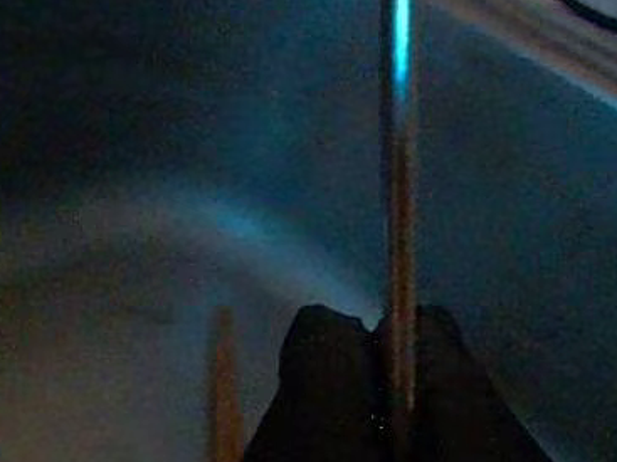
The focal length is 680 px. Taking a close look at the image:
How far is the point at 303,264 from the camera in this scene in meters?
0.354

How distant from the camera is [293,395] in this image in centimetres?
7.3

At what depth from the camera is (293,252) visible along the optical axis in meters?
0.355

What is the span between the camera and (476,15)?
0.281 meters

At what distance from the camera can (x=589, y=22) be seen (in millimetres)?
318

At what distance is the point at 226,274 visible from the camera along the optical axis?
13.87 inches

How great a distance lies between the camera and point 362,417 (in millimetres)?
68

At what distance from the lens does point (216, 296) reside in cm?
34.4

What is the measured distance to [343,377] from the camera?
0.242 feet
